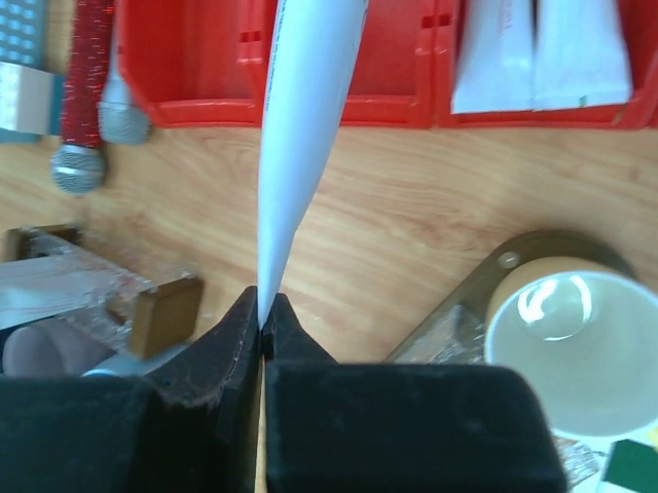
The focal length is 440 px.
**Question:** From the camera, how far is point (x=521, y=343) in centimeters? Number only.
**Answer:** 28.6

**Question:** Estimate the distance between the camera and point (x=336, y=224). In centimeters, please. Number only.
**Answer:** 37.7

**Question:** depth from camera for point (x=279, y=352)
In centimeters, please. Number only.
**Answer:** 8.8

**Question:** I want the one farther from the camera, point (x=394, y=108) or point (x=69, y=358).
**Answer:** point (x=69, y=358)

**Question:** So how far away from us is point (x=537, y=411) in this picture in centimeters? Number only.
**Answer:** 3.5

**Question:** how far apart point (x=521, y=343) and point (x=279, y=352)
In centimeters, please. Number only.
**Answer:** 23.8

**Question:** Work out how far point (x=568, y=75) is from the camera's viewpoint. In centimeters, please. Number only.
**Answer:** 27.1

